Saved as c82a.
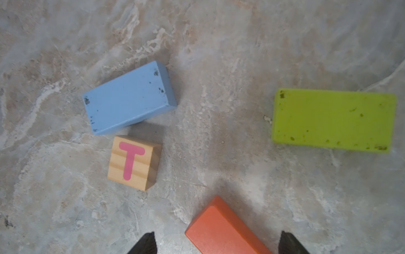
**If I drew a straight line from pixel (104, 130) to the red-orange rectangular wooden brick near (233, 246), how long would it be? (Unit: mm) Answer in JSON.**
{"estimate_mm": 114}

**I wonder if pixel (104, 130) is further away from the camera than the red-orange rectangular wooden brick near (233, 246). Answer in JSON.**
{"estimate": true}

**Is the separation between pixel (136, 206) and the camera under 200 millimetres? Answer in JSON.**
{"estimate": true}

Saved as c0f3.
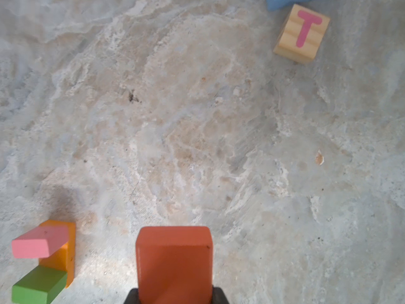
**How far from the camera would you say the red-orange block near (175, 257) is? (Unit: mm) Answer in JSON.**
{"estimate_mm": 79}

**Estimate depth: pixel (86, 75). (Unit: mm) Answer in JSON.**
{"estimate_mm": 189}

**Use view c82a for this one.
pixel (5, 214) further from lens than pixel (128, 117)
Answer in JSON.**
{"estimate": true}

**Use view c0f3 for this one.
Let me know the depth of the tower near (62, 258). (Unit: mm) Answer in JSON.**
{"estimate_mm": 176}

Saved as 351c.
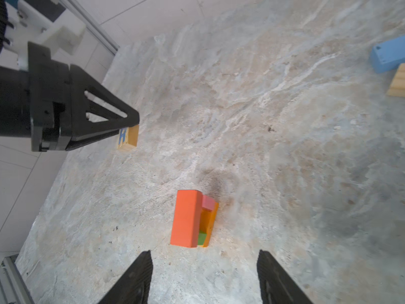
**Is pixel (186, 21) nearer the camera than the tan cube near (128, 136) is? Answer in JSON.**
{"estimate": false}

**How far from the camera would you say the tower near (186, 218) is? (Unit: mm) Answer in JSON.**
{"estimate_mm": 192}

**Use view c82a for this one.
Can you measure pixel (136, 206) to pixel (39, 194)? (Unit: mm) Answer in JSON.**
{"estimate_mm": 93}

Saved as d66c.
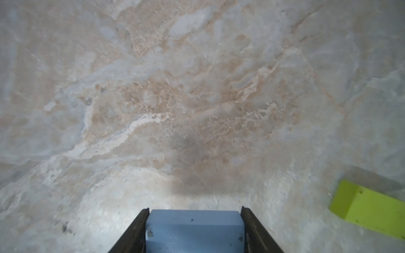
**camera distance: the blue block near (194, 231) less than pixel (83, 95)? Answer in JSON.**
{"estimate": true}

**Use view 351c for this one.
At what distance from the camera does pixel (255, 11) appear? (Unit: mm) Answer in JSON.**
{"estimate_mm": 362}

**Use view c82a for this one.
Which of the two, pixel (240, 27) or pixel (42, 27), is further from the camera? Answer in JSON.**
{"estimate": "pixel (42, 27)"}

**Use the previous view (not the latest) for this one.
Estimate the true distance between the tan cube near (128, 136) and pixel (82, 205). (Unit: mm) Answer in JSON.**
{"estimate_mm": 305}

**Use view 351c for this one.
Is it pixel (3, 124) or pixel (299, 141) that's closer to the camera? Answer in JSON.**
{"estimate": "pixel (3, 124)"}

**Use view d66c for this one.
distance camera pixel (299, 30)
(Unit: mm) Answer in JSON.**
{"estimate_mm": 115}

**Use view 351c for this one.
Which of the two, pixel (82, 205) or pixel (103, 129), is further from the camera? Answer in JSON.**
{"estimate": "pixel (82, 205)"}

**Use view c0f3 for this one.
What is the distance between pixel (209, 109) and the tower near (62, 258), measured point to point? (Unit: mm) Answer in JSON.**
{"estimate_mm": 187}

